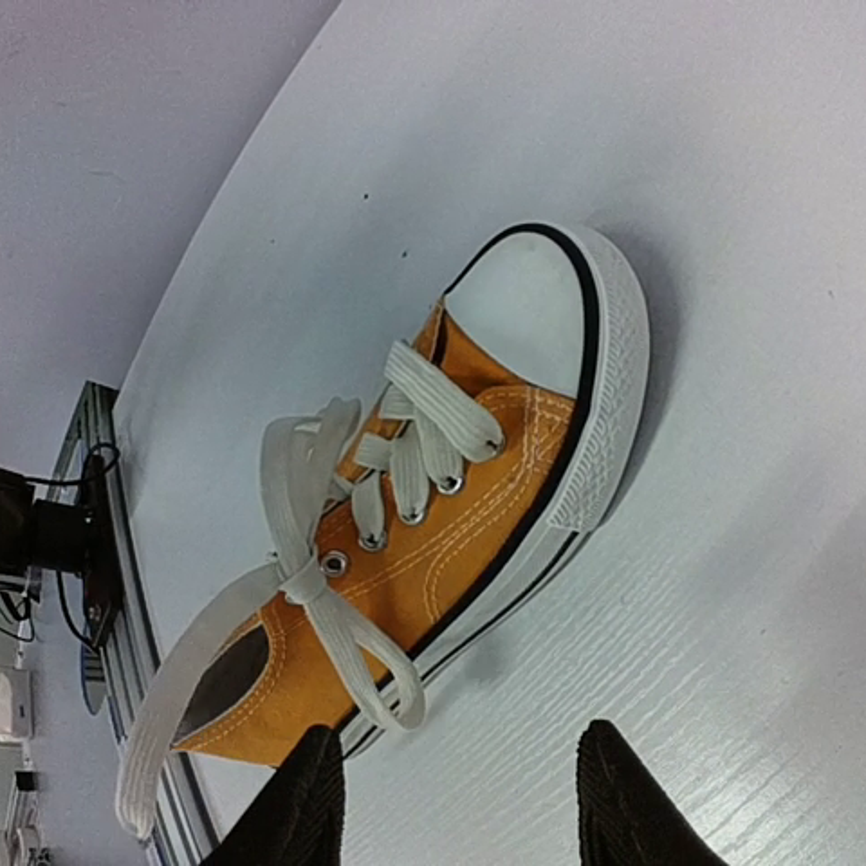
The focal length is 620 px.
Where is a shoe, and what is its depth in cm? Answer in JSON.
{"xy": [480, 469], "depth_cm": 17.9}
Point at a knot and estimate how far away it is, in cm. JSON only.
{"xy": [304, 587], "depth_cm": 18.0}
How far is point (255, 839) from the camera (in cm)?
6.1
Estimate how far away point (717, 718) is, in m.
0.150
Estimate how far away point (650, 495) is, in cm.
18.2
